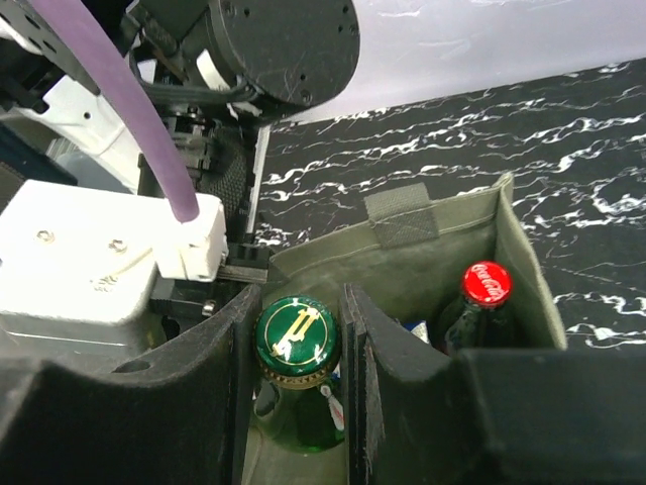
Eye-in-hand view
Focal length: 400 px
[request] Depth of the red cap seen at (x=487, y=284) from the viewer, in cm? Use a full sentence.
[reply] From the lens, the red cap seen at (x=487, y=284) is about 22.3 centimeters away.
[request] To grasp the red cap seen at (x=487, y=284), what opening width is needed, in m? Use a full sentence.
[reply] The red cap seen at (x=487, y=284) measures 0.026 meters across.
